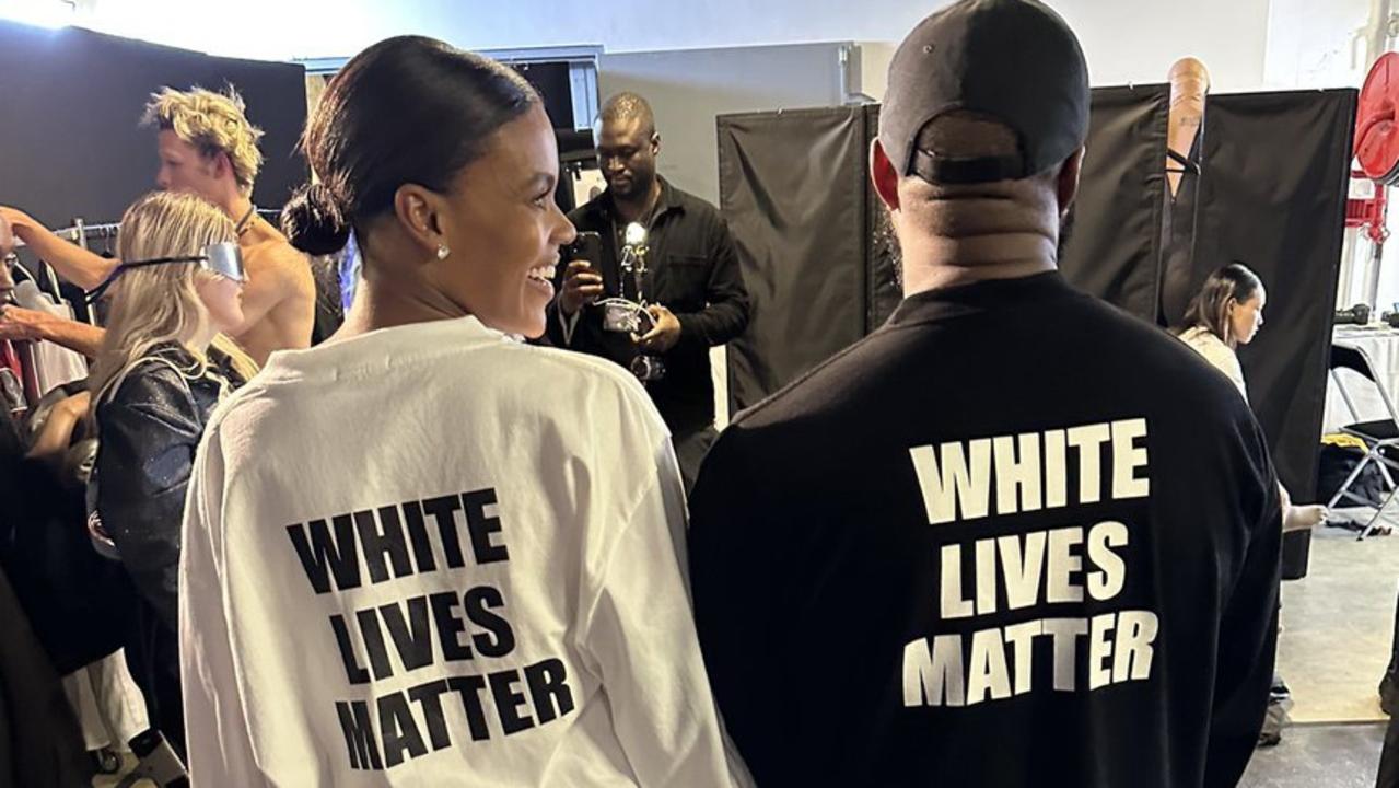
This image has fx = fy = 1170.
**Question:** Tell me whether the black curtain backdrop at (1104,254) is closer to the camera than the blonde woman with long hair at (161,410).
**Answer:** No.

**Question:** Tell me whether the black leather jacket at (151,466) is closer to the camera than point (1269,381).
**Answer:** Yes.

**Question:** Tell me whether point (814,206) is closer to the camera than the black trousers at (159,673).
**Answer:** No.

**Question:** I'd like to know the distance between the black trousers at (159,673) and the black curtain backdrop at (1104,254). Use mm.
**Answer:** 3167 millimetres.

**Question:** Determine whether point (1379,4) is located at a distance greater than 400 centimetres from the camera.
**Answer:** Yes.

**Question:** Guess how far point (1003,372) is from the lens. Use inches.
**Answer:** 58.4 inches.

